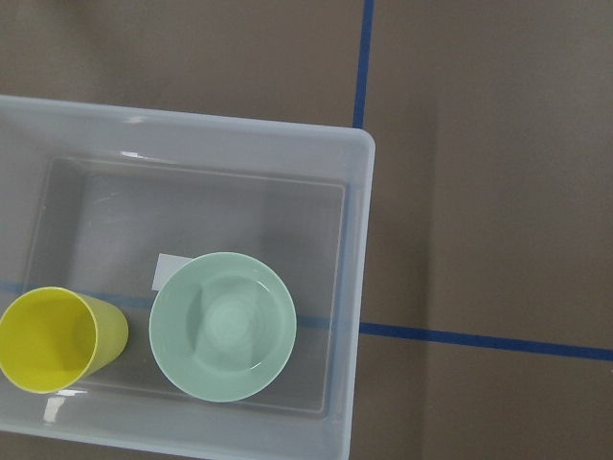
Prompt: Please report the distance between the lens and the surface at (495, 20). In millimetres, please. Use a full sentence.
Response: The camera is separated from the surface at (495, 20) by 450 mm.

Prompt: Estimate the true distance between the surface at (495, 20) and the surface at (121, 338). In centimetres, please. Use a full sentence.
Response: Measured point to point, the surface at (495, 20) and the surface at (121, 338) are 47.2 cm apart.

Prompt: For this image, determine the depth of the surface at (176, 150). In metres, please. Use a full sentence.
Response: The depth of the surface at (176, 150) is 0.408 m.

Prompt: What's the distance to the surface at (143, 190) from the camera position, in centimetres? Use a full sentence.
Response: The surface at (143, 190) has a depth from the camera of 42.9 cm.

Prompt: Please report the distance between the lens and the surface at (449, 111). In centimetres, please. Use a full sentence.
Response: From the lens, the surface at (449, 111) is about 43.5 cm away.

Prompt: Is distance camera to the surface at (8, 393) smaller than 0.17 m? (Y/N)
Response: N

